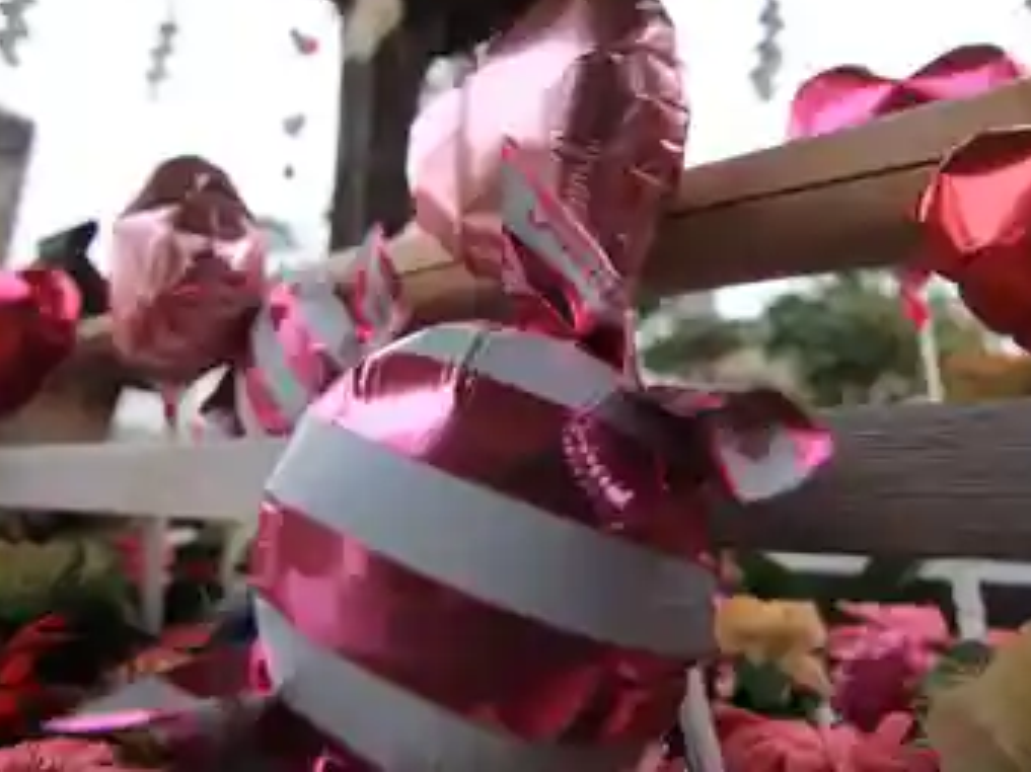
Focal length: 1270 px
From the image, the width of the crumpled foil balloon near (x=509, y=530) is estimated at 21 centimetres.
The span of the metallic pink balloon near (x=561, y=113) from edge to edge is 17 centimetres.
